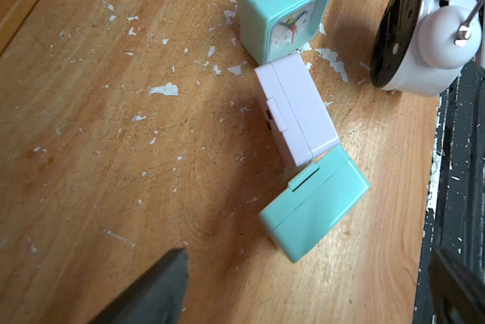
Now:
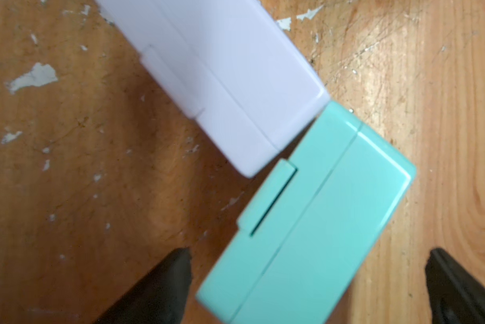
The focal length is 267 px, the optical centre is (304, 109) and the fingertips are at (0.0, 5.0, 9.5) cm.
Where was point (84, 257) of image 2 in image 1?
[153, 206]
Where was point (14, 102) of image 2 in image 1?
[149, 99]
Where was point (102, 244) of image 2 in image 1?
[167, 201]
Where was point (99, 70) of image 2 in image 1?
[202, 97]
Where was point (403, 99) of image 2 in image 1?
[368, 168]
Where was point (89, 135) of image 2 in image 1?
[183, 131]
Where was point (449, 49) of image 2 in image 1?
[398, 148]
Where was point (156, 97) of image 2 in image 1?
[229, 122]
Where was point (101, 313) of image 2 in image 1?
[149, 249]
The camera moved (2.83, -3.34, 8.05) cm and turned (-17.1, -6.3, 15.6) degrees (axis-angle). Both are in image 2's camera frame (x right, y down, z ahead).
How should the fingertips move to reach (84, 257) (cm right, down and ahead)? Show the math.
Same point in image 1: (153, 206)
Lens distortion: small
Without the rotation = (153, 206) rotated by (17.1, 6.3, -15.6) degrees = (216, 149)
Shift in x = 216 - 84 = 132 px
Pixels from centre = 216 - 304 = -88 px
Depth = (focal length · move right - pixels from centre · move ahead) / shift = (267 · 2.83 - (-88) · 8.05) / 132 = (755.61 - (-708.4)) / 132 = 1464.01 / 132 = 11.1 cm
Right of the camera ≈ -9.2 cm
Down from the camera ≈ 5.8 cm
From the fingertips = (right, down, depth) - fingertips = (-9.2, 5.8, 11.1) - (0.0, 5.0, 9.5) = (-9.2, 0.8, 1.6) cm
Between the fingers? no
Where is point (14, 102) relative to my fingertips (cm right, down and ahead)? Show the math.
Same point in image 1: (149, 99)
Lens distortion: small
Without the rotation = (149, 99) rotated by (17.1, 6.3, -15.6) degrees = (174, 58)
Shift in x = 174 - 14 = 160 px
Pixels from centre = 174 - 304 = -130 px
Depth = (focal length · move right - pixels from centre · move ahead) / shift = (267 · 2.83 - (-130) · 8.05) / 160 = (755.61 - (-1046.5)) / 160 = 1802.11 / 160 = 11.3 cm
Right of the camera = (x - centre x) · depth / focal length = (14 - 304) · 11.3 / 267 = -12.3 cm
Down from the camera = (y - centre y) · depth / focal length = (102 - 109) · 11.3 / 267 = -0.3 cm
From the fingertips = (right, down, depth) - fingertips = (-12.3, -0.3, 11.3) - (0.0, 5.0, 9.5) = (-12.3, -5.3, 1.8) cm
Between the fingers? no
